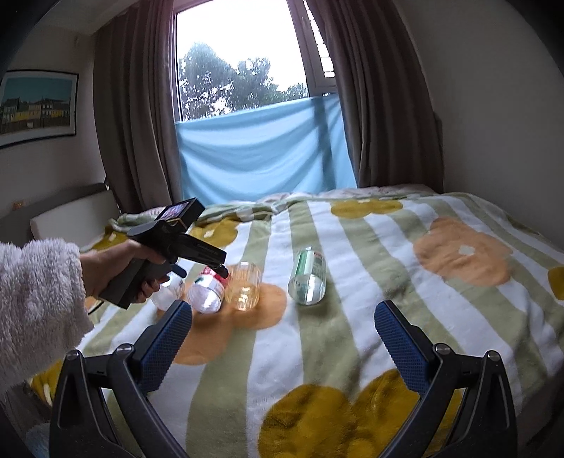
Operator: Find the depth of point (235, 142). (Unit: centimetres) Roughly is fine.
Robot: Around 122 cm.
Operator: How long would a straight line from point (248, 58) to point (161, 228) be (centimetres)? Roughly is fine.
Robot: Looks like 146 cm.
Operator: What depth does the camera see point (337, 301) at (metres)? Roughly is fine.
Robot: Close to 0.35 m.
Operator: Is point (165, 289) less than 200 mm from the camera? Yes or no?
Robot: no
